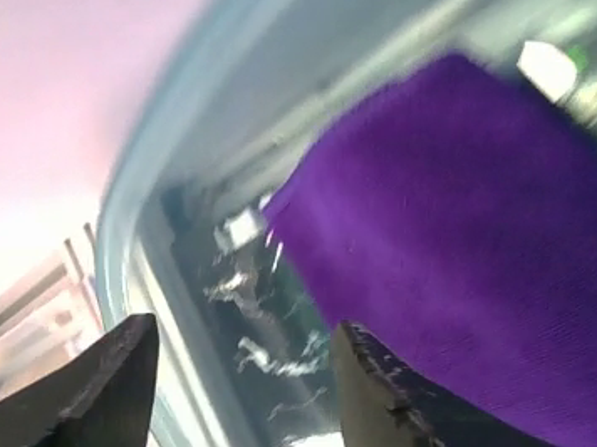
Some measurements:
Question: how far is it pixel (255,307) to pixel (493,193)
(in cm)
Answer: 14.6 centimetres

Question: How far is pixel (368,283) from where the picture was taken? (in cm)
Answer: 29.1 centimetres

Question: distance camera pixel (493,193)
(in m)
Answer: 0.250 metres

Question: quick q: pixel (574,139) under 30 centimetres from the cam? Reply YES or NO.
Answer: YES

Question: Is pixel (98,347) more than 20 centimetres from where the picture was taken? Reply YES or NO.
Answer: NO

